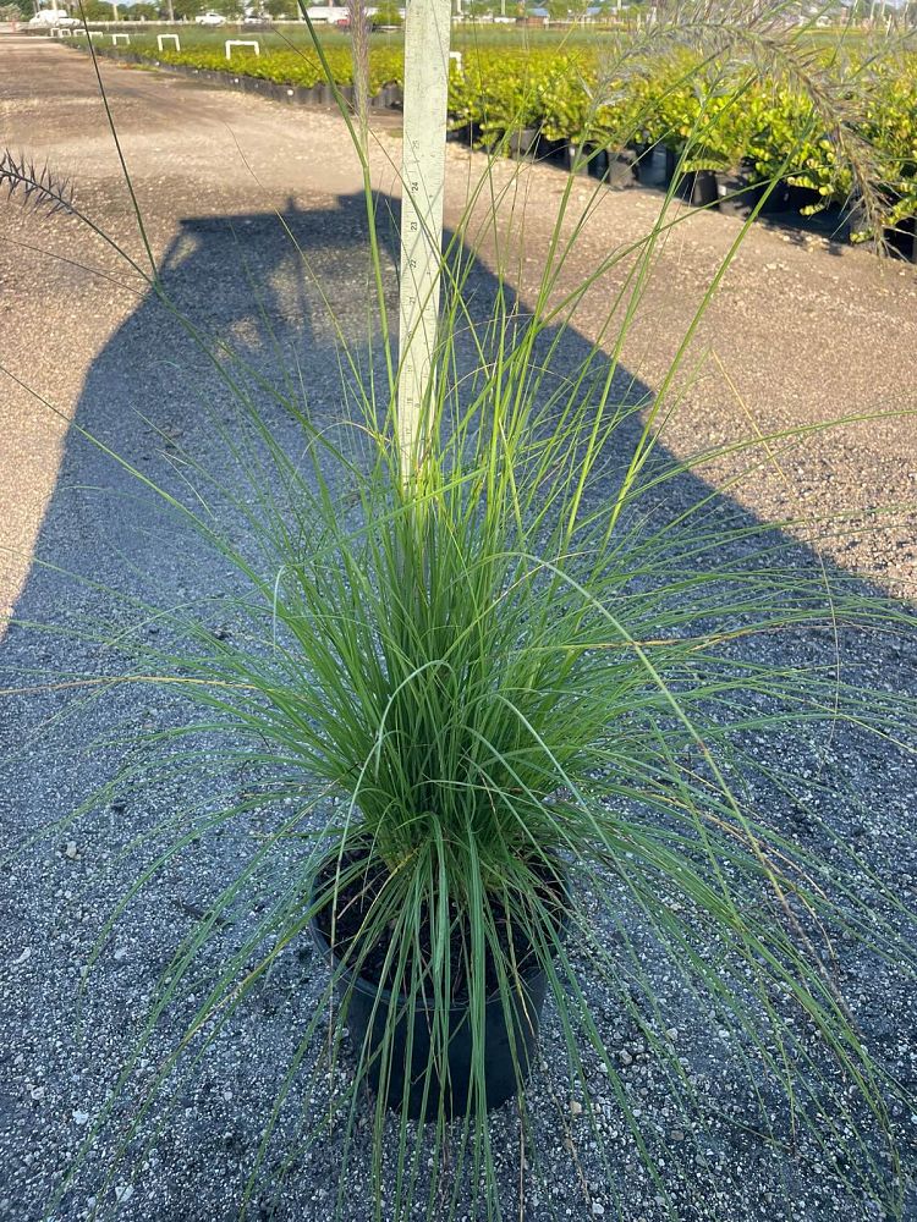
> Not the length, the width: how wide is the black plastic nursery pot at pixel (x=418, y=1040), in metres? No need to be exact.
Roughly 0.3 metres.
> Range to the black plastic nursery pot at pixel (x=418, y=1040), in metres? No need to be exact.
Roughly 1.6 metres.
